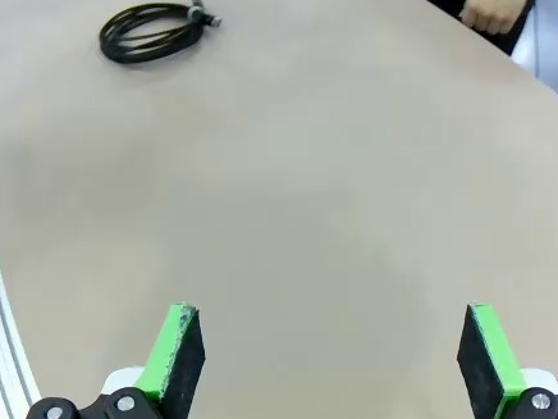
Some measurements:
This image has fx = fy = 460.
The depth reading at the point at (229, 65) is 0.493 m.
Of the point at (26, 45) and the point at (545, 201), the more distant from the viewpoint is the point at (26, 45).
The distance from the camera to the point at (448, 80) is 0.471 m.
